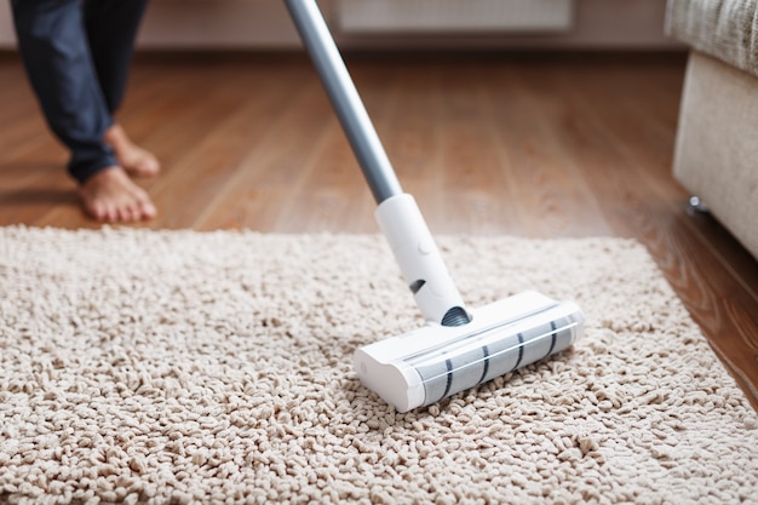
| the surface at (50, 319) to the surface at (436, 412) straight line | 0.5m |
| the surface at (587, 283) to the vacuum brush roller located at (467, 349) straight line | 0.3m |
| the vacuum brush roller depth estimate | 1.2m |
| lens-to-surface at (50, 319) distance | 1.5m |
